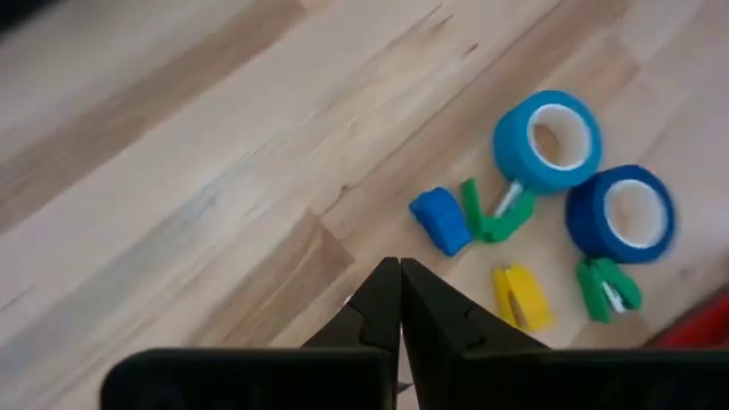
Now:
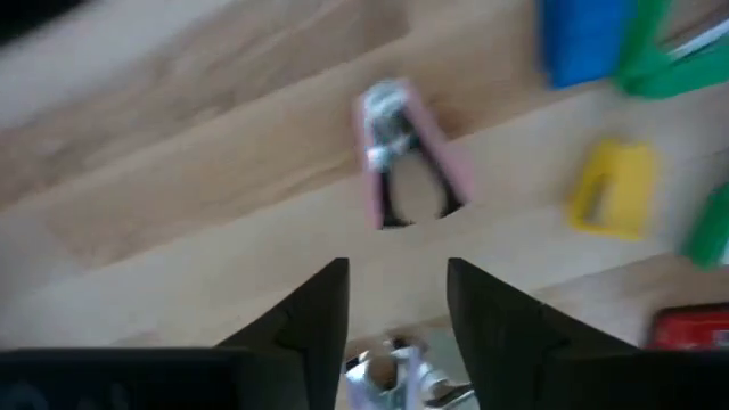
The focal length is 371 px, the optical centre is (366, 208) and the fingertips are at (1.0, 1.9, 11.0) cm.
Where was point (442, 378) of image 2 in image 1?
out of view
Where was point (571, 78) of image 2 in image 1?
[454, 248]
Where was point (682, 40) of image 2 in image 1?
[496, 207]
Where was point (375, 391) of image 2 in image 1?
out of view
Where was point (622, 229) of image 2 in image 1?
[540, 318]
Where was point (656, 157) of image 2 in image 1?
[529, 268]
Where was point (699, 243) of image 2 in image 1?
[593, 307]
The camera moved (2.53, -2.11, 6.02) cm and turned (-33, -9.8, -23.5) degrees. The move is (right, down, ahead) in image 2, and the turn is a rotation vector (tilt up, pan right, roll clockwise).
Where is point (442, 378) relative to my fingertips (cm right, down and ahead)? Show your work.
In image 1: out of view, so can't triangulate
Depth by eye ≈ 19.1 cm
Right of the camera = (x - centre x) * depth / focal length = (442 - 366) * 19.1 / 371 = 3.9 cm
Down from the camera = (y - centre y) * depth / focal length = (378 - 208) * 19.1 / 371 = 8.8 cm
Offset = (right, down, depth) - fingertips = (3.9, 8.8, 19.1) - (1.0, 1.9, 11.0) = (2.9, 6.9, 8.1) cm
Between the fingers? no
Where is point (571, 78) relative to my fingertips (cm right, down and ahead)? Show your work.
In image 1: (454, 248)
Lens distortion: small
Corrected for the turn = (454, 248) rotated by (33, 9.8, 23.5) degrees = (556, 77)
Disparity in x = 556 - 571 = -15 px
Pixels from centre = 556 - 366 = 190 px
Depth = (focal length * move right - pixels from centre * move ahead) / disparity = (371 * 2.53 - 190 * 6.02) / (-15) = (938.63 - 1143.8) / (-15) = -205.17 / (-15) = 13.7 cm
Right of the camera = (x - centre x) * depth / focal length = (571 - 366) * 13.7 / 371 = 7.6 cm
Down from the camera = (y - centre y) * depth / focal length = (78 - 208) * 13.7 / 371 = -4.8 cm
Offset = (right, down, depth) - fingertips = (7.6, -4.8, 13.7) - (1.0, 1.9, 11.0) = (6.6, -6.7, 2.7) cm
Between the fingers? no
